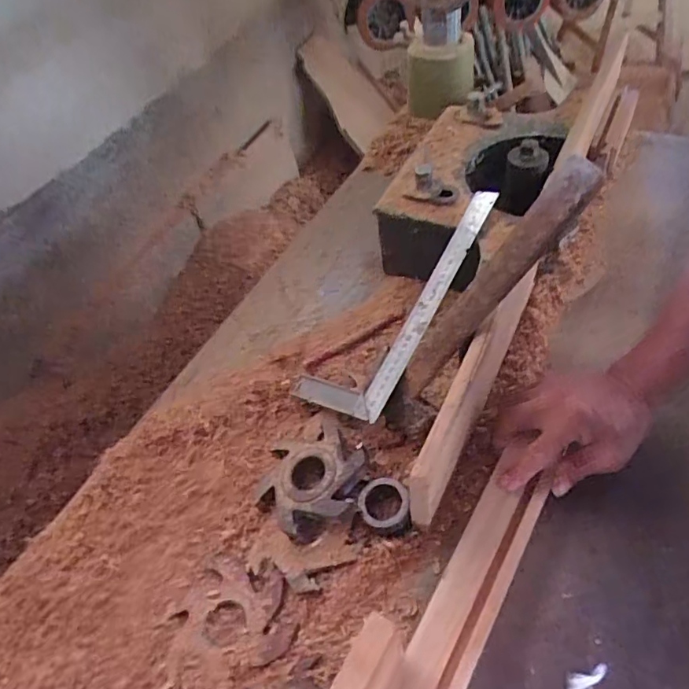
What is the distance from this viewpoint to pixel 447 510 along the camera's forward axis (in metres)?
0.521

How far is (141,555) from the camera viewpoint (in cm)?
53.2

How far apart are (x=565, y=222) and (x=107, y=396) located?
1068 millimetres

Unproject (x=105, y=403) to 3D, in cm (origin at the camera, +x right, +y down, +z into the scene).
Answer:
(-52.0, 12.7, 121.1)

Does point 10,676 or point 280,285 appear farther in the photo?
point 280,285

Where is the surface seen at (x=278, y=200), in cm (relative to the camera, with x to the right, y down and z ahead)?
(-18.1, -39.7, 152.6)

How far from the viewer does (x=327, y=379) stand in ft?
2.065

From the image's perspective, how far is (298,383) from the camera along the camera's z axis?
0.610 metres

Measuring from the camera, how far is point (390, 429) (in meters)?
0.556

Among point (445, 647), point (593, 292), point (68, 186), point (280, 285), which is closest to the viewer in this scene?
point (445, 647)

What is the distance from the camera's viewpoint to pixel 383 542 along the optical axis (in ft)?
1.617

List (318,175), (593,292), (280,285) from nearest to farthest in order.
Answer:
(593,292) → (280,285) → (318,175)

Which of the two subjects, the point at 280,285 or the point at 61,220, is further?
the point at 61,220

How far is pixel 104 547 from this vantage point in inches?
21.09

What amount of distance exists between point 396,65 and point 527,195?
4.288 ft

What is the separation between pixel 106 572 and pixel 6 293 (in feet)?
2.424

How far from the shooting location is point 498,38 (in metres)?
1.736

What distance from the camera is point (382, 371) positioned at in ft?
1.810

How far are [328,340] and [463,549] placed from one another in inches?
11.57

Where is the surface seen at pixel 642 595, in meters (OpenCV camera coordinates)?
(0.255, 0.215, 0.461)

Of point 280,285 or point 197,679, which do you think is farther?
point 280,285

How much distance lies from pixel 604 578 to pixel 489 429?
16.5 centimetres

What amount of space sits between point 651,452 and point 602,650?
0.196 m
